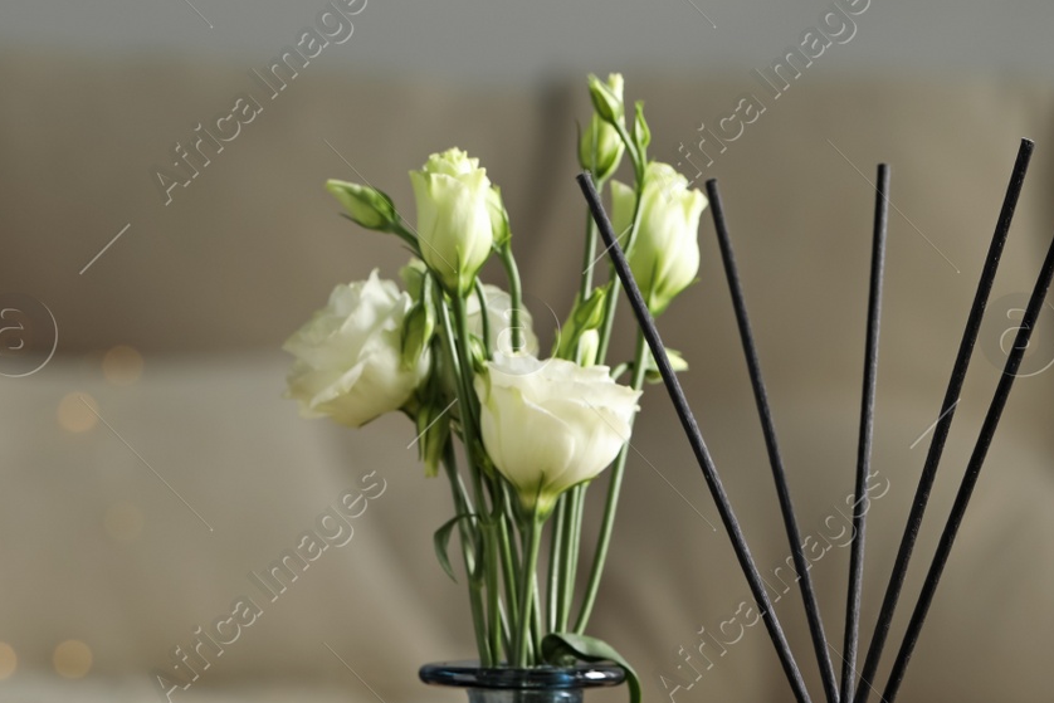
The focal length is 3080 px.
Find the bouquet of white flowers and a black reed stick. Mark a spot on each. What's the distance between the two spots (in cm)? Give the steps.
Bouquet of white flowers: at (504, 377), depth ≈ 90.6 cm
Black reed stick: at (896, 599), depth ≈ 88.2 cm
Gap across the image ≈ 12.8 cm
Depth gap = 90.6 − 88.2 = 2.4 cm
Total distance = √(gap across the image² + depth gap²) = √(12.8² + 2.4²) = 13.0 cm
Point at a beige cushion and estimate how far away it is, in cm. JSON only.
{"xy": [62, 520], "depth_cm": 182.7}
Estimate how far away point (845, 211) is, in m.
2.009
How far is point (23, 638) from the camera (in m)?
1.806
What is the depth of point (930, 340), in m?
1.974
